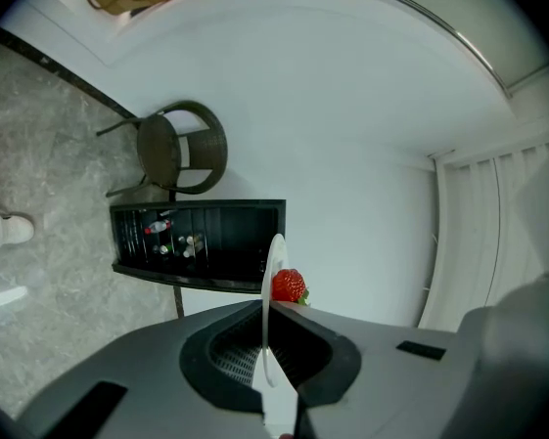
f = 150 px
Operator: how far away is the fridge at pixel 198,241 from the camera in this shot
Report lengths in inches. Number only.
Robot: 34
Operator: how far away is the spot at 182,188 from the camera in this shot
Report lengths in inches. Number only.
Robot: 30
Operator: how far away is the strawberry at pixel 288,285 from the camera in this shot
Report lengths in inches. Number only.
Robot: 5
Operator: how far away is the spot at 239,217 from the camera in this shot
Report lengths in inches. Number only.
Robot: 36
Operator: how far away is the spot at 259,161 from the camera in this shot
Report lengths in inches. Number only.
Robot: 47
Operator: how far away is the spot at 269,156 from the camera in this shot
Report lengths in inches. Number only.
Robot: 47
Operator: the depth at the spot at 314,182? Report lengths in inches. Number only.
Robot: 47
Operator: Let me know the depth of the spot at 332,286. Report lengths in inches. Number only.
Robot: 48
